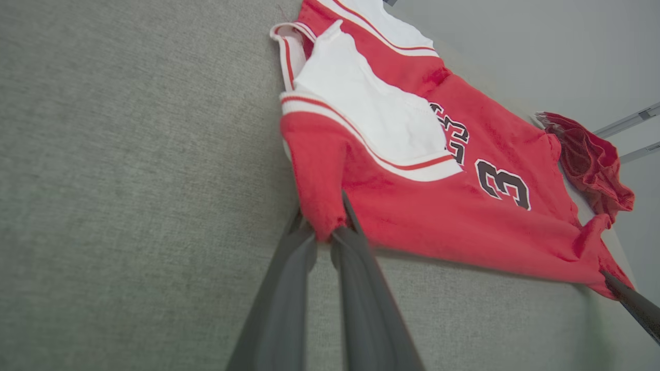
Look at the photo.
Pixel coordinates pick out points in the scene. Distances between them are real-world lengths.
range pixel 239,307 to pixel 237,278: 13 millimeters
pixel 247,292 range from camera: 122 millimeters
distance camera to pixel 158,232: 113 millimeters
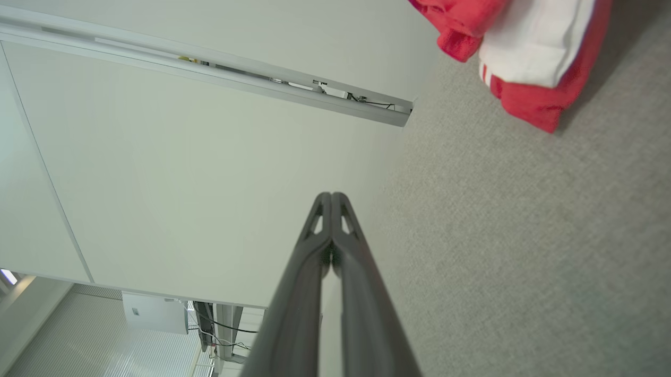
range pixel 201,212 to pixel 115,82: 443 millimeters
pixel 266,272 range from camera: 1070 millimeters
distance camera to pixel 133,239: 978 millimeters
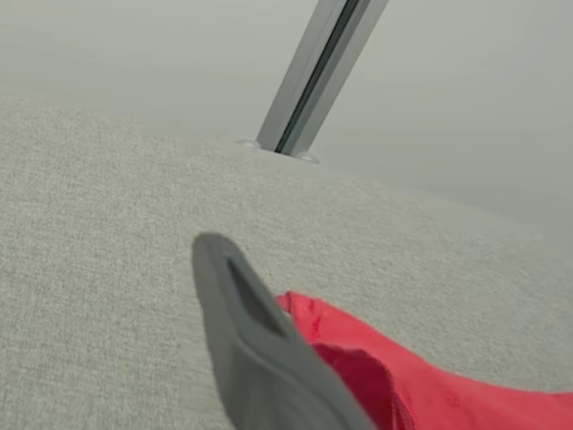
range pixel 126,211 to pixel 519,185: 701 millimeters
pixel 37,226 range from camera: 276 millimeters
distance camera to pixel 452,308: 361 millimeters
